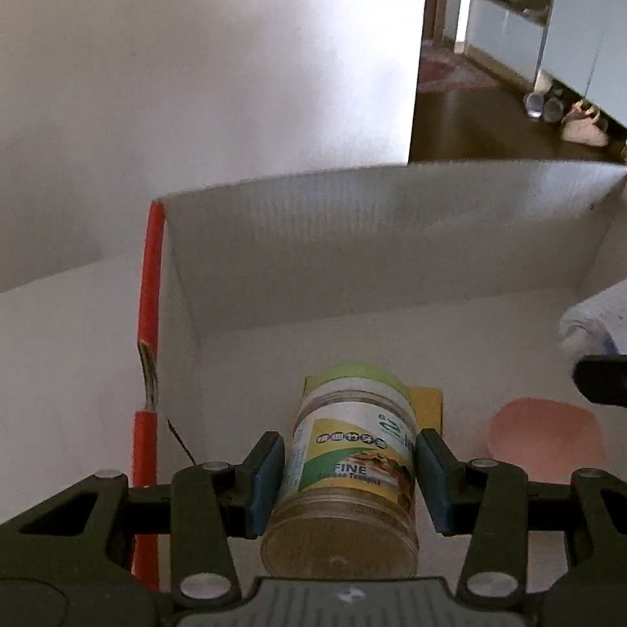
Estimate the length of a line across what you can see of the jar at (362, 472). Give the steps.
Actual span ≈ 3.5 cm
Endpoints: (284, 472), (413, 472)
Apparent span = 413 − 284 = 129 px
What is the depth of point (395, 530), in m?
0.11
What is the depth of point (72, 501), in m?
0.08
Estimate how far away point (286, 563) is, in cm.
11.2
